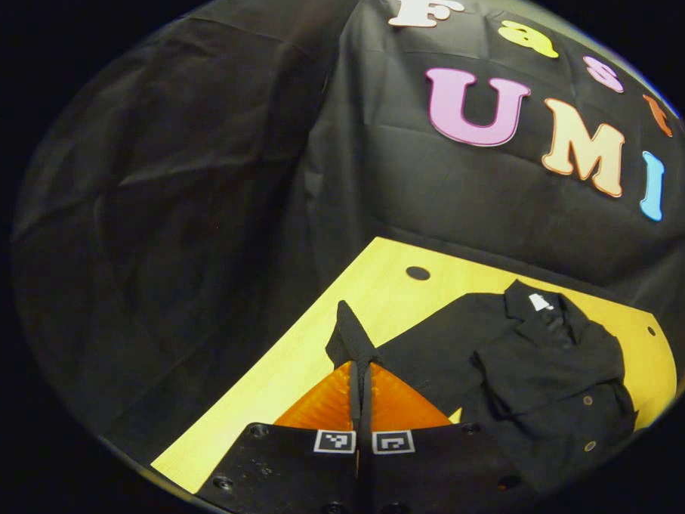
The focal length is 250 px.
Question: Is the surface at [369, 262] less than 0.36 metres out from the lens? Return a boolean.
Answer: false

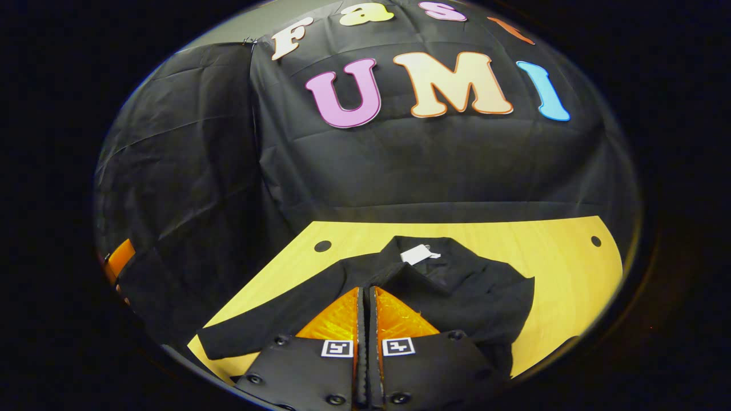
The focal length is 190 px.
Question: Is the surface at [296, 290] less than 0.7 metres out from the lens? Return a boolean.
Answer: true

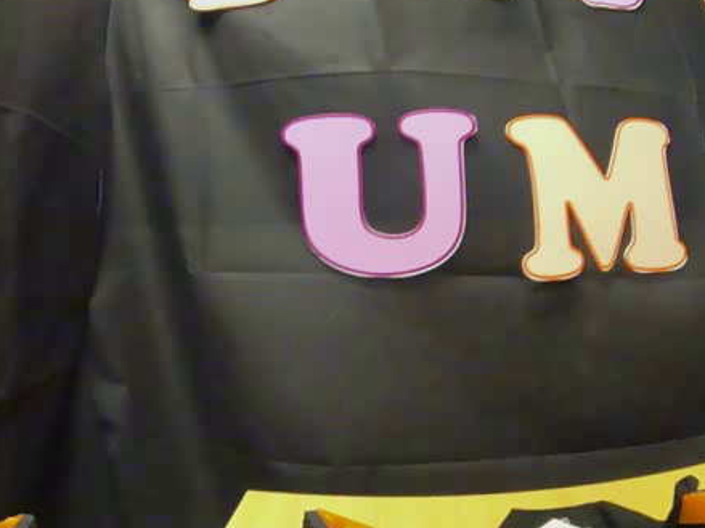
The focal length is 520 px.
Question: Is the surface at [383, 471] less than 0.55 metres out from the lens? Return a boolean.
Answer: false

